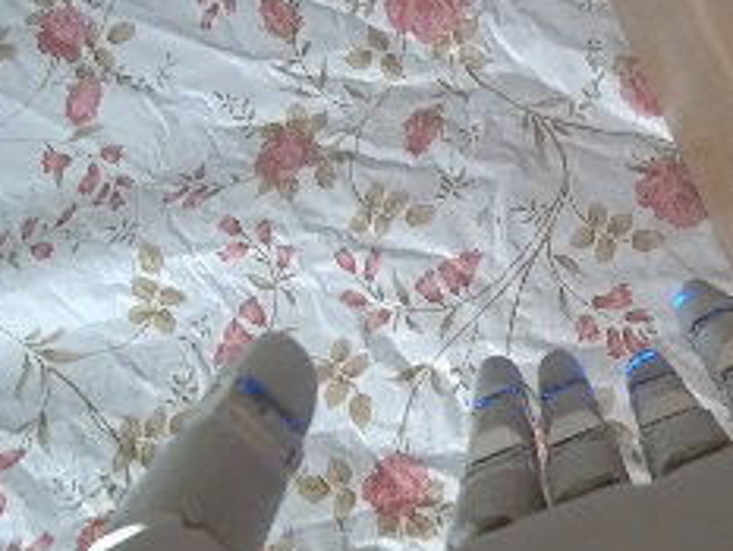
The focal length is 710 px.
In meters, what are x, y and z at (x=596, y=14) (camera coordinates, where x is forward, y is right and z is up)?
(0.575, 0.193, 0.202)

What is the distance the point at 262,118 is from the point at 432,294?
22.3 centimetres

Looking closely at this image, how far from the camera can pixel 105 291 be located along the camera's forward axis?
0.657 metres

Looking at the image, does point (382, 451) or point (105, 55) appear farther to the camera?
point (105, 55)

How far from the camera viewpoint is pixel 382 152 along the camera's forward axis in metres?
0.609

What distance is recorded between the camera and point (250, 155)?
0.654 meters

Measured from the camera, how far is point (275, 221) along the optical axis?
2.020 feet

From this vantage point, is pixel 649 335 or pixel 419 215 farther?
pixel 419 215

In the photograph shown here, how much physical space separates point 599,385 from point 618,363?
21 millimetres

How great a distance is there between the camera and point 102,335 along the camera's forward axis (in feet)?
2.133

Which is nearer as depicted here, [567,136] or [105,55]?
[567,136]

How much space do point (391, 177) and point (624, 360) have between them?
9.19 inches

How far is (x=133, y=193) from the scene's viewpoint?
0.680 metres

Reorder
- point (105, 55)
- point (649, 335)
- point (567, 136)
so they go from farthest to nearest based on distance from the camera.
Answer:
point (105, 55) → point (567, 136) → point (649, 335)

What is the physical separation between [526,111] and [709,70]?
20.0 centimetres

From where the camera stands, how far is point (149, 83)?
0.702m

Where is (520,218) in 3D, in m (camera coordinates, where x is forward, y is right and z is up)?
(0.545, 0.122, 0.041)

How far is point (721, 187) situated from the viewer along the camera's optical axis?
1.461 ft

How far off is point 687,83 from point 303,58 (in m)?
0.343

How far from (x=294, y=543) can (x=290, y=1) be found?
421 mm

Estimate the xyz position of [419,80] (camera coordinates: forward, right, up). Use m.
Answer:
(0.626, 0.051, 0.153)

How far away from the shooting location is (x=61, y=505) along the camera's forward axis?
0.603 m

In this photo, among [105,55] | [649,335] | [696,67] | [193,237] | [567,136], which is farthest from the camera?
[105,55]
